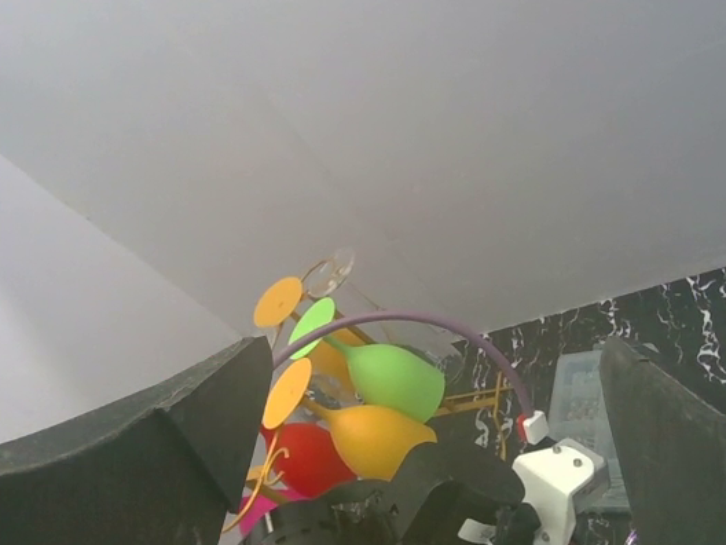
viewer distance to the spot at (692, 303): 74.0 cm
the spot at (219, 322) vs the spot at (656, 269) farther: the spot at (219, 322)
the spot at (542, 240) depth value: 80.7 cm
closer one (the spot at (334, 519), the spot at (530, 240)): the spot at (334, 519)
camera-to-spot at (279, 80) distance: 74.0 cm
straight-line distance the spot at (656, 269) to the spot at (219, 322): 76.2 cm
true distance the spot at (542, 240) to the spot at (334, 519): 55.9 cm
